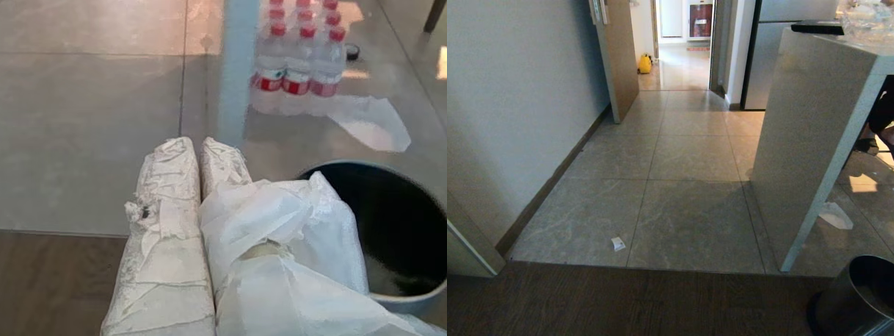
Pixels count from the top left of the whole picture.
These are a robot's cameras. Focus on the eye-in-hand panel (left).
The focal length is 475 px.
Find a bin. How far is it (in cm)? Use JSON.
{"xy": [388, 231], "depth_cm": 63.6}
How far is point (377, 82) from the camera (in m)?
1.266
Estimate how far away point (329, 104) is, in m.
1.170
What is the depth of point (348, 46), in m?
1.367
